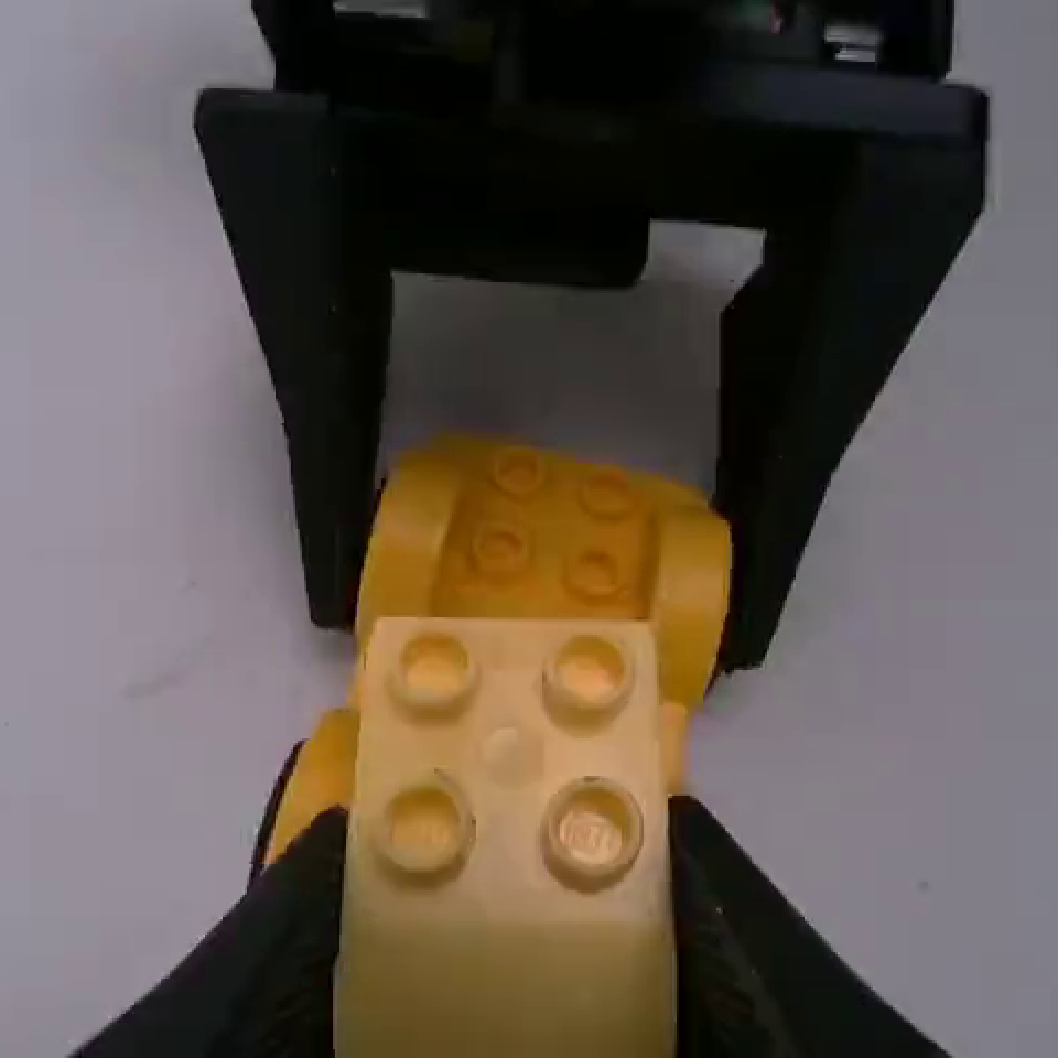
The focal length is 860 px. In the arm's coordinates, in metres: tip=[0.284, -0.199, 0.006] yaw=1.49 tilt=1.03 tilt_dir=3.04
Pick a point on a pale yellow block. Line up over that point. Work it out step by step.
Pale yellow block: pixel (510, 761)
Going straight down, the gripper lands at: (510, 849)
Error right in the image: about 0.001 m
Error up in the image: about 0.006 m
Image right, in the arm's axes = (cos(yaw), sin(yaw)) = (cos(1.49), sin(1.49)) = (0.081, 0.997)
Image up, in the arm's axes = (-sin(yaw), cos(yaw)) = (-0.997, 0.081)
Move = error right * image right + error up * image up = 0.001 * (0.081, 0.997) + 0.006 * (-0.997, 0.081) = (-0.006, 0.001) m
Target = tip + move = (0.284, -0.199) + (-0.006, 0.001) = (0.278, -0.198) m
Length of the move = sqrt((-0.006)^2 + 0.001^2) = 0.006 m
Lined up to begin with (within 0.02 m)? 0.006 < 0.02, so yes
